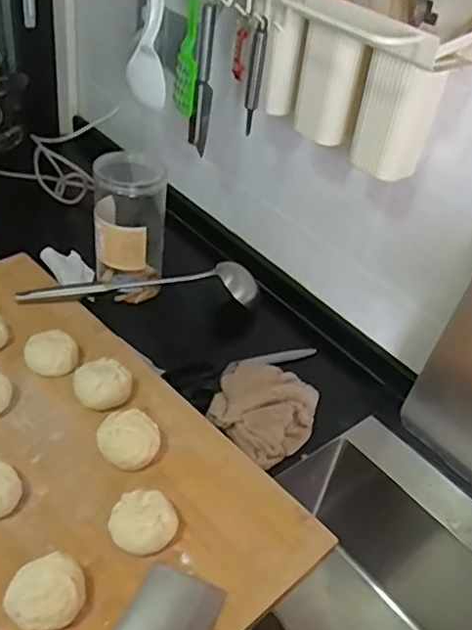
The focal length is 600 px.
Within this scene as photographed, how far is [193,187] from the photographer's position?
3.397ft

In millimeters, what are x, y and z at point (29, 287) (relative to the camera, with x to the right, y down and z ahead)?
(-291, -38, 858)

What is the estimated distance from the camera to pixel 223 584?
56.8 cm

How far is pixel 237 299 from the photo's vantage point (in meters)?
0.915

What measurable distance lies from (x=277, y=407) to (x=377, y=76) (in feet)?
1.267

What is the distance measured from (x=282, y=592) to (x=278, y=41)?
0.613 metres

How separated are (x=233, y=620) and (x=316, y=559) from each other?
109 millimetres

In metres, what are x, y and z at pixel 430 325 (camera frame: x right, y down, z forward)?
(0.253, 0.014, 0.775)

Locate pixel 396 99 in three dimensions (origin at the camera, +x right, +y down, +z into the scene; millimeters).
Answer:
(169, -226, 642)

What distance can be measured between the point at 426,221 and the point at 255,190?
295mm

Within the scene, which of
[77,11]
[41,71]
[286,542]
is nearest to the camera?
[286,542]

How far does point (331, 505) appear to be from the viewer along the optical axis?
2.958ft

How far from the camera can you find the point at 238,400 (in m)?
0.742

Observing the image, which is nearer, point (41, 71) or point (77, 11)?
point (77, 11)

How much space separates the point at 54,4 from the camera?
1173 millimetres

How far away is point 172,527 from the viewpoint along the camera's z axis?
0.577 metres

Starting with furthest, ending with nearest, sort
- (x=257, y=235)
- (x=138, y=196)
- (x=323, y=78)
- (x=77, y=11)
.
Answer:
(x=77, y=11) → (x=257, y=235) → (x=138, y=196) → (x=323, y=78)

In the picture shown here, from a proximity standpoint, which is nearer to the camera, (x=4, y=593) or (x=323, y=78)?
(x=4, y=593)

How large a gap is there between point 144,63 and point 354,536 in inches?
29.01

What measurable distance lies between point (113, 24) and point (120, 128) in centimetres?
28.9

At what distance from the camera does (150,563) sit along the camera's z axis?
56.9cm

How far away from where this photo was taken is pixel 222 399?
755mm

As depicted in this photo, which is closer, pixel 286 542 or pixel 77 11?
pixel 286 542
